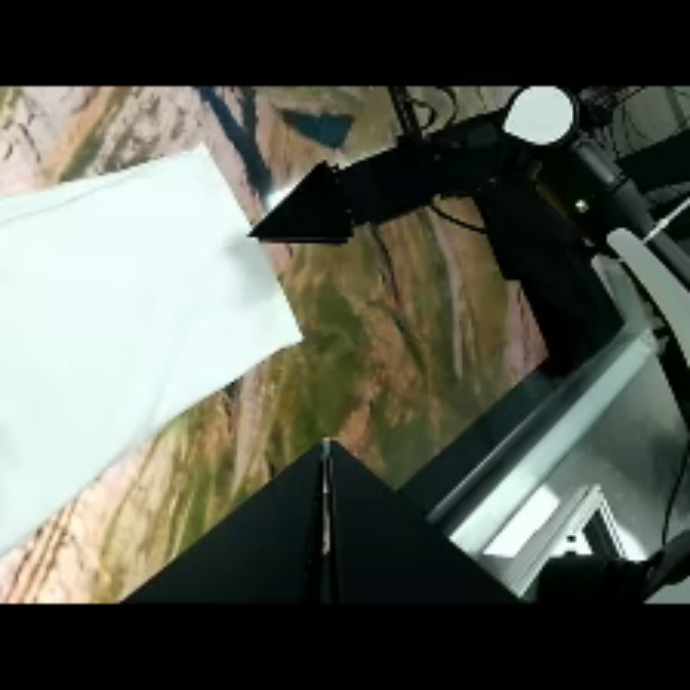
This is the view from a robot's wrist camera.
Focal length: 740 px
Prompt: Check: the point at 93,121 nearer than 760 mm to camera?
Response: Yes.

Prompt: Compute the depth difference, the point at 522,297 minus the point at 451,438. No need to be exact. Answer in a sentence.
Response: The point at 522,297 is more remote from the camera than the point at 451,438 by 149 mm.

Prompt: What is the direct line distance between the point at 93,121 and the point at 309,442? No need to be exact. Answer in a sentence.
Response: The estimated distance from the point at 309,442 to the point at 93,121 is 313 mm.

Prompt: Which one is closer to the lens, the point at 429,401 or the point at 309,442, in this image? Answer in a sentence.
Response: Of the point at 429,401 and the point at 309,442, the camera is closer to the point at 309,442.

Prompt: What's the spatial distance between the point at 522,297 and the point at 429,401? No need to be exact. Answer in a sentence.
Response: The distance of the point at 522,297 from the point at 429,401 is about 246 mm.

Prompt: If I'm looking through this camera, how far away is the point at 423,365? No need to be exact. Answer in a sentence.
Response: The scene depth at the point at 423,365 is 775 mm.

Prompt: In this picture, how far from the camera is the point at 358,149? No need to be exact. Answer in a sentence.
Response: From the look of it, the point at 358,149 is 774 mm from the camera.

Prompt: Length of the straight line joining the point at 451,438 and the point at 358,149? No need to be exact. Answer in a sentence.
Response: The vector from the point at 451,438 to the point at 358,149 has a length of 320 mm.

